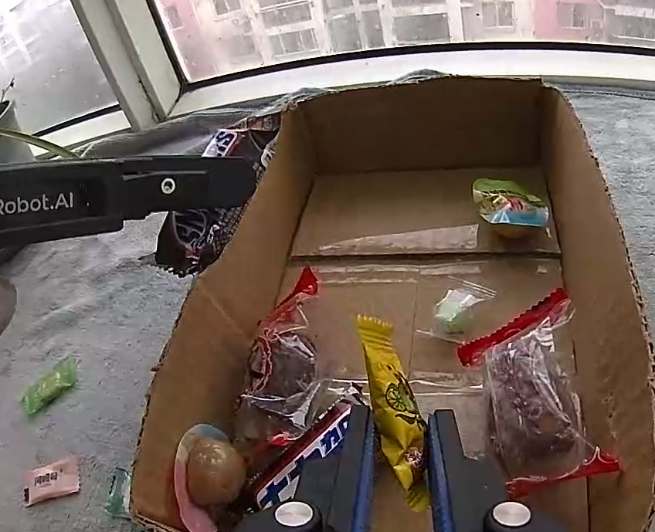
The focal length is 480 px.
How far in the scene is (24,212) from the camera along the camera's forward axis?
0.311ft

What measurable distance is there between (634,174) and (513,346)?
0.191m

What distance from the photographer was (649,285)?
0.208 meters

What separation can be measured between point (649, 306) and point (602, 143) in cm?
14.6

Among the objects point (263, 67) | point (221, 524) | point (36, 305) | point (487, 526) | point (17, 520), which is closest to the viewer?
point (487, 526)

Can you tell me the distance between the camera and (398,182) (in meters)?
0.303

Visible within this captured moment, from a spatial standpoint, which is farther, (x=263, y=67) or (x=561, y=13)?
(x=263, y=67)

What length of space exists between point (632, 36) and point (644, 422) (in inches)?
14.84

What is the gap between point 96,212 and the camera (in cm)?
11.0

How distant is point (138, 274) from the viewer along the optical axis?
0.320m

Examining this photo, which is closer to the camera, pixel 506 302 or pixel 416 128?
pixel 506 302

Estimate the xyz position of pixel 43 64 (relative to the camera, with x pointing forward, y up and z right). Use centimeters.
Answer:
(47.2, 24.9, -35.6)

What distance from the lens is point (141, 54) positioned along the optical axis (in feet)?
1.352

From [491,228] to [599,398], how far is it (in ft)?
0.354

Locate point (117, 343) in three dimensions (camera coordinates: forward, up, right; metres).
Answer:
(0.282, -0.046, -0.136)

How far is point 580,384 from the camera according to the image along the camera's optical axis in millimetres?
179

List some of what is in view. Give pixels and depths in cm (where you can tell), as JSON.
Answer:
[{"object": "green candy", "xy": [49, 386], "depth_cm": 27.0}, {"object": "red-sealed clear packet", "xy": [534, 401]}, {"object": "pink candy", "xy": [51, 480], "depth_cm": 22.1}, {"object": "yellow candy packet", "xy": [395, 409], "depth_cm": 11.4}, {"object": "box", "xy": [611, 247], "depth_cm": 16.4}, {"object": "green jelly cup", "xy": [510, 208], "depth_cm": 22.8}]

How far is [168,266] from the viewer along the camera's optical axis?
18.1 cm
